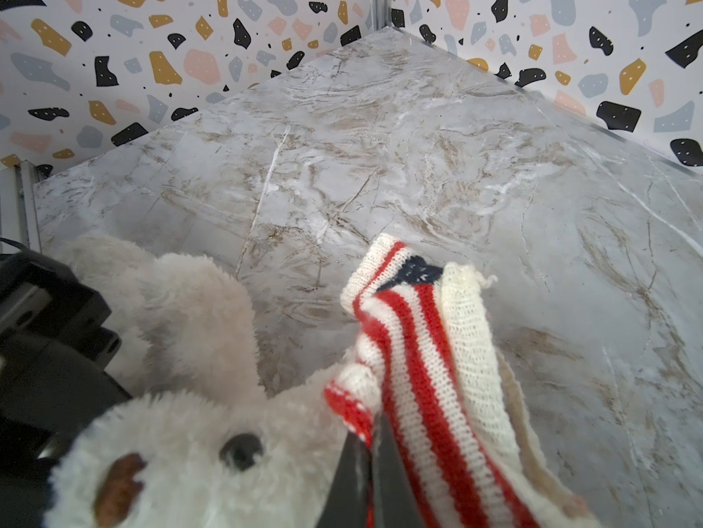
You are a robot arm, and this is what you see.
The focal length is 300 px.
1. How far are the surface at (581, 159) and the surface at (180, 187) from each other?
55.9cm.
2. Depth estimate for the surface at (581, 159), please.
38.3cm.
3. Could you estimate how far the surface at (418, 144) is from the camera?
43.4cm.
